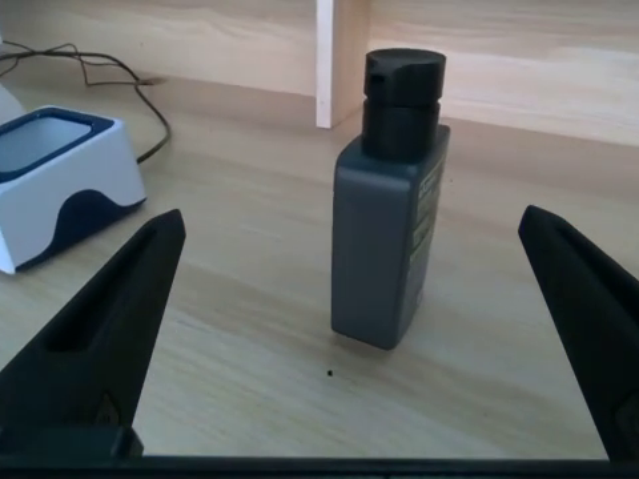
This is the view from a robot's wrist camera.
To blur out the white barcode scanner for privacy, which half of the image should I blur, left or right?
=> Left
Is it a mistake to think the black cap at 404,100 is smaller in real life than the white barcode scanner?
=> No
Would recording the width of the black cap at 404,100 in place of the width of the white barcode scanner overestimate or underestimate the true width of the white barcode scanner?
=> Underestimate
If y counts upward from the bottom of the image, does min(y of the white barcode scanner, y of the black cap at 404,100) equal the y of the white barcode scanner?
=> Yes
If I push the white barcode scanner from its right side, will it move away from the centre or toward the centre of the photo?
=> Away from the centre
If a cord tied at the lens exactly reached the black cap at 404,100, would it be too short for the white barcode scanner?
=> Yes
